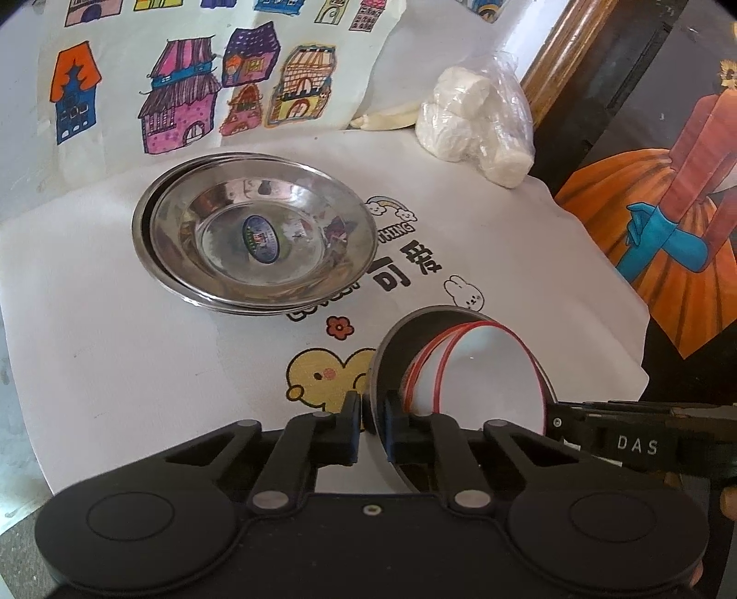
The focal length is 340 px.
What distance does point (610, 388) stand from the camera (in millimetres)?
298

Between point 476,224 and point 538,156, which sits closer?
point 476,224

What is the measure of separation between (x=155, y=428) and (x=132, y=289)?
0.303 feet

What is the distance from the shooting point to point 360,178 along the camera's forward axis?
0.346 metres

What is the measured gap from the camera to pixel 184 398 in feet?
0.527

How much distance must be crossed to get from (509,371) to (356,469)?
9.8 cm

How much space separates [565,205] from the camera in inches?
30.34

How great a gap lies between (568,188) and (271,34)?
79.9 centimetres

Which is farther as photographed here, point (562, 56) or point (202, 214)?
point (562, 56)

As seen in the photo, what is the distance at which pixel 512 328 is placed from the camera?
0.291m

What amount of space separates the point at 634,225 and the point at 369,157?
70.9 centimetres

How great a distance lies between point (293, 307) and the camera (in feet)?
0.591

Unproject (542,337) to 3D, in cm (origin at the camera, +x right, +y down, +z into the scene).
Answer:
(16.5, 1.7, 30.2)

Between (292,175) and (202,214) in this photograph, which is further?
(292,175)

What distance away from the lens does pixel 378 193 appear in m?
0.341

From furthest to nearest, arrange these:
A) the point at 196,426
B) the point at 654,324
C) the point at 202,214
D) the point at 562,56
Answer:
the point at 654,324, the point at 562,56, the point at 202,214, the point at 196,426

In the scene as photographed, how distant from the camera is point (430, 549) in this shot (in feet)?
0.153

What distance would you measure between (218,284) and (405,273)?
15.2cm

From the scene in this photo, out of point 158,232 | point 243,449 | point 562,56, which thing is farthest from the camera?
point 562,56

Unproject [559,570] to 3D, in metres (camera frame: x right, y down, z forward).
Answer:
(0.029, 0.039, 0.037)

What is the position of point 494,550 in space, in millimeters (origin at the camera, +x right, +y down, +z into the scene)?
(20, 38, 45)

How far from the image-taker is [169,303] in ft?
0.613

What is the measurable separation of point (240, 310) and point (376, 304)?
4.20 inches
